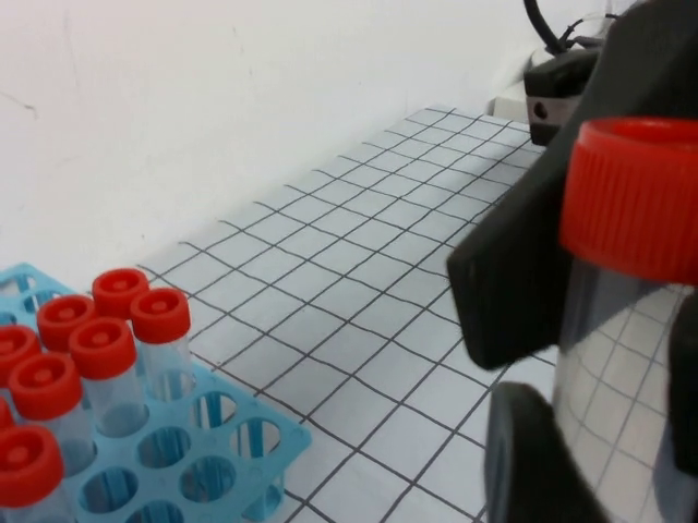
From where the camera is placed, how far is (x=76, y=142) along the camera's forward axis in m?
0.516

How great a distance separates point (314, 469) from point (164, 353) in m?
0.118

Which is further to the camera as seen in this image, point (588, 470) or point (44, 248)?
point (44, 248)

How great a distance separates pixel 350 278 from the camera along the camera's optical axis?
1.961 feet

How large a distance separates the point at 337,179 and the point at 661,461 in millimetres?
706

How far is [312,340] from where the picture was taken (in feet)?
1.692

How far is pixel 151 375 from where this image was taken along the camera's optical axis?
36.3 cm

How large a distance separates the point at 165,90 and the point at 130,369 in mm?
313

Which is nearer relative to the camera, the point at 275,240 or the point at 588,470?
the point at 588,470

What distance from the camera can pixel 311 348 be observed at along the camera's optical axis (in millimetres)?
508

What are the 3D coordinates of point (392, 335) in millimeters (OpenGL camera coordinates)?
(32, -54, -523)

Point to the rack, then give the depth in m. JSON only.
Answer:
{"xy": [235, 437], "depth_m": 0.366}

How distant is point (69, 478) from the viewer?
1.064ft

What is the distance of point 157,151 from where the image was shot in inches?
23.08

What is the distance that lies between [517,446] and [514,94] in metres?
1.161

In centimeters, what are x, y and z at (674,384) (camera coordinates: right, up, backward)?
(4.7, -1.7, -9.7)

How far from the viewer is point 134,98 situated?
0.548 m

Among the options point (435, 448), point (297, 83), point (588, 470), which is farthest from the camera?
point (297, 83)
